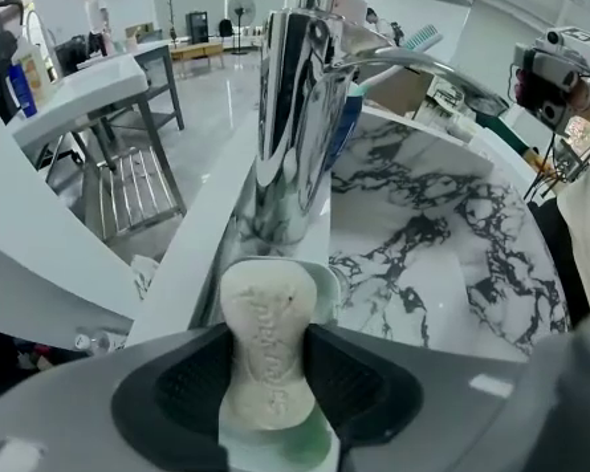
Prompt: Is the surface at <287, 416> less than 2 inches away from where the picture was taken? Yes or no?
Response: No.

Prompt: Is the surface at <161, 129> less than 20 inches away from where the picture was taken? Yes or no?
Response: No.

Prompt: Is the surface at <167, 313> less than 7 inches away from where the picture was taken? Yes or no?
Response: Yes.

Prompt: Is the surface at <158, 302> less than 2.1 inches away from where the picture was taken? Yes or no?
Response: No.

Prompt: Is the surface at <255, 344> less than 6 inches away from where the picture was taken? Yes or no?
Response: Yes.

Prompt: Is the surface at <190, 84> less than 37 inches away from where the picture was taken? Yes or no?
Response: No.

